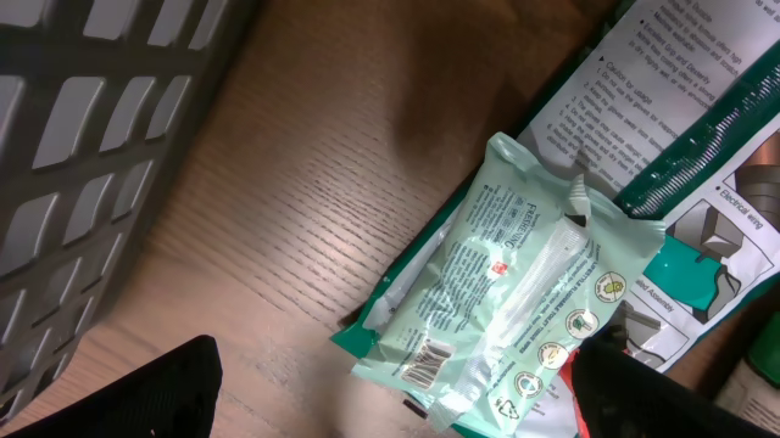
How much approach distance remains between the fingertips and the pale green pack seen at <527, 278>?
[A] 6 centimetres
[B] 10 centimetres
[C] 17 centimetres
[A] 6 centimetres
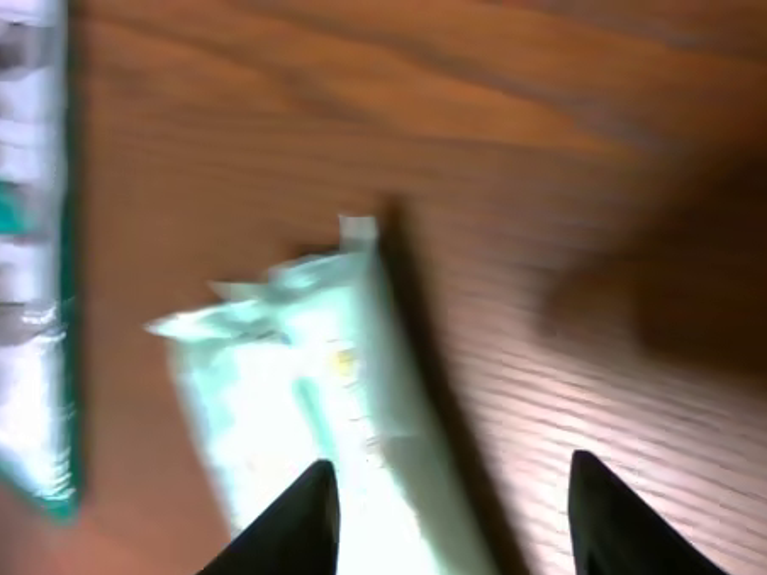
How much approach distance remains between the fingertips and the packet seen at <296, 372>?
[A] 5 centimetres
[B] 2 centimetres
[A] 5 centimetres
